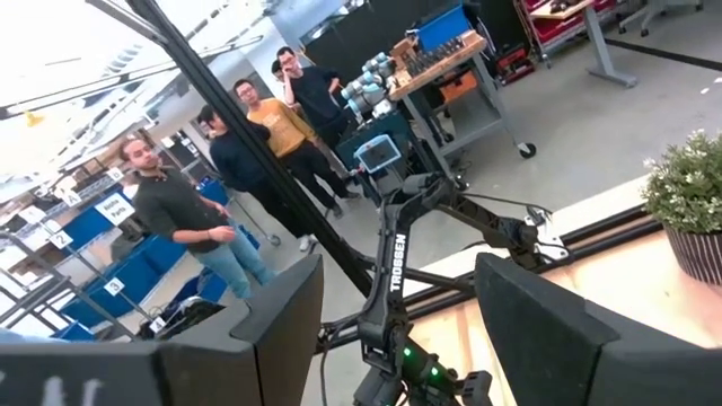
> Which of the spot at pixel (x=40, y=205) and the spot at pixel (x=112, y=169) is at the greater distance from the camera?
spot at pixel (x=112, y=169)
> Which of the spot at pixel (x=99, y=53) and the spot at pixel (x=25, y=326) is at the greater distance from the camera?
spot at pixel (x=99, y=53)
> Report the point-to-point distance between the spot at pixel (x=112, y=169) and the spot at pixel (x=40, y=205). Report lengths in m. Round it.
0.7
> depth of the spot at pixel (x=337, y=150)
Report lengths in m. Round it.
3.0
